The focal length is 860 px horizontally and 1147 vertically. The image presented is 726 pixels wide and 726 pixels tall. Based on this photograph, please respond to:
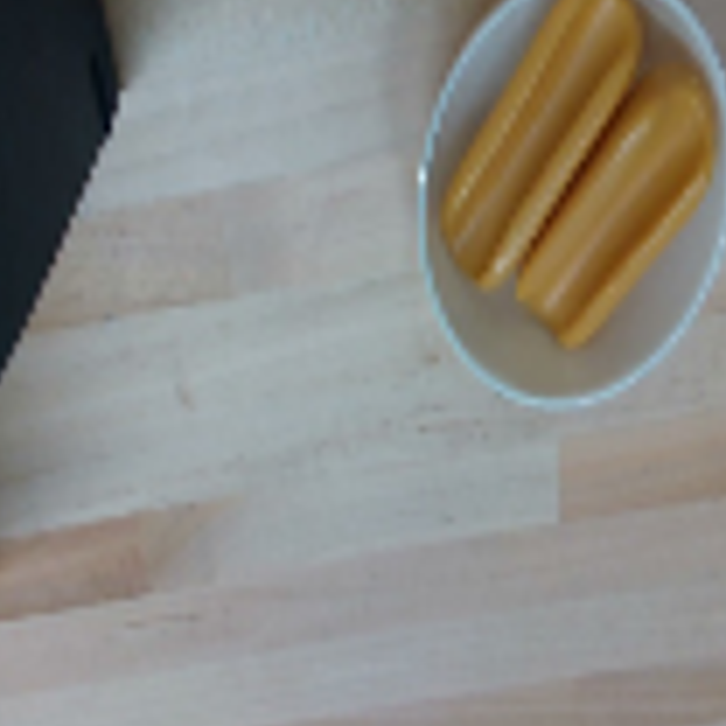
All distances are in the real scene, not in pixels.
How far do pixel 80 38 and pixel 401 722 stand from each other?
0.898 feet

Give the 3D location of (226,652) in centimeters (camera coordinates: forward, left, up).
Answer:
(40.2, 6.3, -10.0)

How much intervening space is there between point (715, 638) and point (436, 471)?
0.147 m

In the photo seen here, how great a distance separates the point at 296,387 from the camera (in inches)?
13.88

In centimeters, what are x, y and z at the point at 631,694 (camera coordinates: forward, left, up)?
(41.0, -12.7, -11.7)

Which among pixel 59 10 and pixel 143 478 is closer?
pixel 59 10

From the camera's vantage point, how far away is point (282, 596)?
15.38 inches

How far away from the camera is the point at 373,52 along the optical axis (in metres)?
0.306

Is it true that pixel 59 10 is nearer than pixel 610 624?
Yes

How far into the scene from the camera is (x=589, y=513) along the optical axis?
374 millimetres

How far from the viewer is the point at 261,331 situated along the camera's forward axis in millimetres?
344

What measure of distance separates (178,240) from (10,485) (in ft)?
0.375

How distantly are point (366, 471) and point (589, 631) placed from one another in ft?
0.398

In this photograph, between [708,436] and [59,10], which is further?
[708,436]

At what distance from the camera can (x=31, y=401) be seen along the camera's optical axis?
0.356 meters

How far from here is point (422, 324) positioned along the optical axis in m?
0.343

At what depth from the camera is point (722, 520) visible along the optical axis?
14.79 inches

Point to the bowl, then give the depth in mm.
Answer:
[582,184], 292 mm
